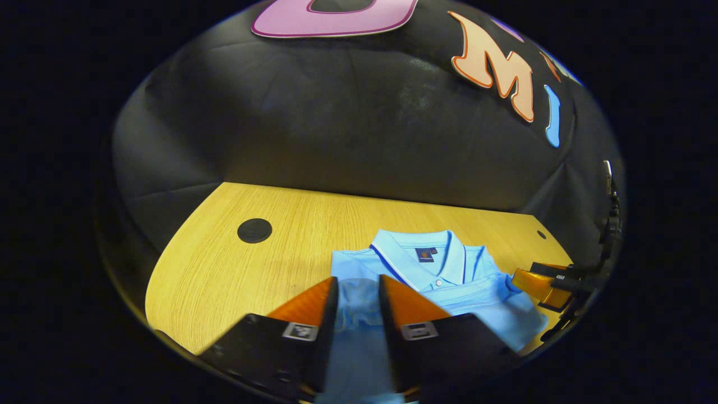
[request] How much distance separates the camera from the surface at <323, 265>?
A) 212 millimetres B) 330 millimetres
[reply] A
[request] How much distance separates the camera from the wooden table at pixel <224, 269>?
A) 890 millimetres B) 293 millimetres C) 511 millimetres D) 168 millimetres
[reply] D
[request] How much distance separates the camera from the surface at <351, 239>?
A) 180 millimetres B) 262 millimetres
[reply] B
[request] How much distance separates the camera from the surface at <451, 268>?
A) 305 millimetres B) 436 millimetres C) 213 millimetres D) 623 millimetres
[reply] C
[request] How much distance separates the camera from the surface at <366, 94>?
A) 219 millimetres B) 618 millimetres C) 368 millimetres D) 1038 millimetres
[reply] A
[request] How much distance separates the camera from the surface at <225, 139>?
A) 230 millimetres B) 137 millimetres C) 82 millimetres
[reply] A
